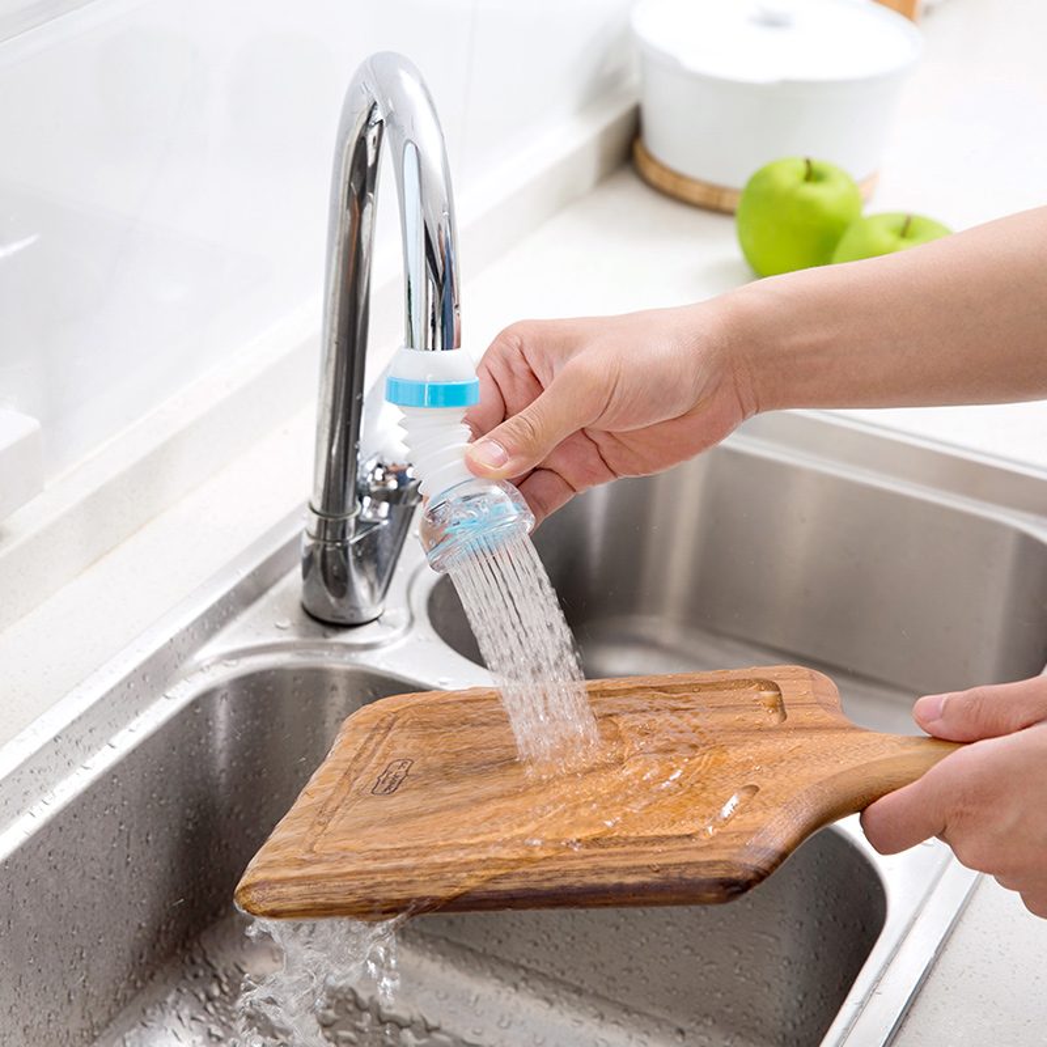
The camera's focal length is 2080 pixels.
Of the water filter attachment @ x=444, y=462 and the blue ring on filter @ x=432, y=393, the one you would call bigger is the water filter attachment.
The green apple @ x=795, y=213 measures eighty-four millimetres across.
